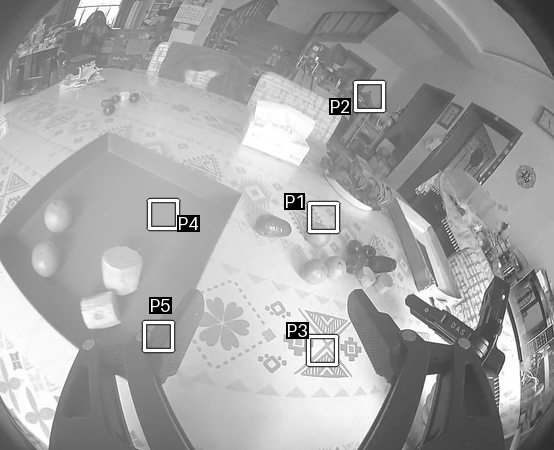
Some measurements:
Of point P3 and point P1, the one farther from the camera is point P1.
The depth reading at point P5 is 68 millimetres.
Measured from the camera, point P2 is 3589 millimetres away.
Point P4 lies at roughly 224 millimetres from the camera.
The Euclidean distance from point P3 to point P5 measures 199 millimetres.
